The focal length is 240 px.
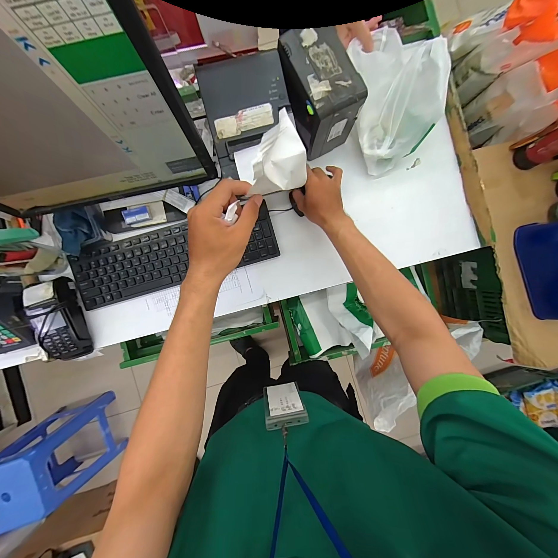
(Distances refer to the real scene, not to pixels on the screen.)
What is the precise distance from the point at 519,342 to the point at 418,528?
1.860ft

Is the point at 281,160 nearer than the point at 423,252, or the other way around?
the point at 281,160

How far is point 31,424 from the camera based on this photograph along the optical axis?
53.60 inches

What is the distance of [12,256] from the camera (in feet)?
1.34

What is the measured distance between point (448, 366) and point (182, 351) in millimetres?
292

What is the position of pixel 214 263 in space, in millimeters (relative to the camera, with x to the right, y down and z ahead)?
(-74, -18, 272)

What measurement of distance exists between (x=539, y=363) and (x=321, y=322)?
48.8 centimetres

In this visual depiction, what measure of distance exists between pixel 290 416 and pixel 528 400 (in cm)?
142.2

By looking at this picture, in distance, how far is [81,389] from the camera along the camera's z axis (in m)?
1.49

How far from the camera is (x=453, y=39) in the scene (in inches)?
23.35

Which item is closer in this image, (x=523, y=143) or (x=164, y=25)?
(x=164, y=25)

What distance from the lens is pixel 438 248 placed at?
529 mm

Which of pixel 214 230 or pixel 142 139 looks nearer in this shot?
pixel 214 230

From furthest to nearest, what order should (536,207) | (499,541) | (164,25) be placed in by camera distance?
(536,207) > (164,25) > (499,541)

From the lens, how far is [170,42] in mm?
366

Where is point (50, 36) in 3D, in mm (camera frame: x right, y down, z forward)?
(-199, -211, 205)

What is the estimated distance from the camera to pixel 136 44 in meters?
0.22

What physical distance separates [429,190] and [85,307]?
0.80 metres

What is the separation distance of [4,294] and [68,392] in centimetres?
126.5

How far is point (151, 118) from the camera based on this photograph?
0.30 m

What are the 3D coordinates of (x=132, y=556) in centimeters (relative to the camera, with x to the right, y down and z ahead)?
(-12.2, 23.0, 19.5)

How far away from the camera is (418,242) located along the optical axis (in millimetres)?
533

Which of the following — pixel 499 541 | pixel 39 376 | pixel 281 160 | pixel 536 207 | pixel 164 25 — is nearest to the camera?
pixel 499 541
